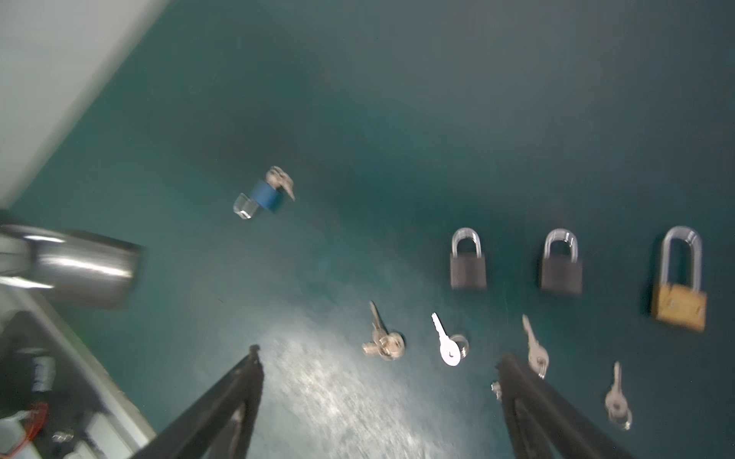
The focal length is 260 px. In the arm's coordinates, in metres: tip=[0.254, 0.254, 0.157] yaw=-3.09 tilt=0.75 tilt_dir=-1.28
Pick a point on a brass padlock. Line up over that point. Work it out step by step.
Brass padlock: at (678, 306)
Spot straight below the gripper: (414, 322)
Error right in the image ≈ 0.204 m
Error up in the image ≈ 0.013 m
Image right, in the arm's axes = (cos(yaw), sin(yaw)) = (cos(-3.09), sin(-3.09)) = (-0.999, -0.052)
Image up, in the arm's axes = (-sin(yaw), cos(yaw)) = (0.052, -0.999)
Move = error right * image right + error up * image up = 0.204 * (-0.999, -0.052) + 0.013 * (0.052, -0.999) = (-0.203, -0.024) m
Goal = tip + move = (0.254, 0.254) + (-0.203, -0.024) = (0.051, 0.230) m
Distance to move = sqrt((-0.203)^2 + (-0.024)^2) = 0.204 m
Lined up already (within 0.02 m)? 0.204 >= 0.02, so no
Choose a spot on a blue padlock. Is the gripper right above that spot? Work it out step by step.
Blue padlock: at (265, 195)
Spot straight below the gripper: (414, 322)
Error right in the image ≈ -0.169 m
Error up in the image ≈ 0.131 m
Image right, in the arm's axes = (cos(yaw), sin(yaw)) = (cos(-3.09), sin(-3.09)) = (-0.999, -0.052)
Image up, in the arm's axes = (-sin(yaw), cos(yaw)) = (0.052, -0.999)
Move = error right * image right + error up * image up = -0.169 * (-0.999, -0.052) + 0.131 * (0.052, -0.999) = (0.176, -0.122) m
Goal = tip + move = (0.254, 0.254) + (0.176, -0.122) = (0.430, 0.132) m
Distance to move = sqrt(0.176^2 + (-0.122)^2) = 0.214 m
Lined up (within 0.02 m)? 0.214 >= 0.02, so no
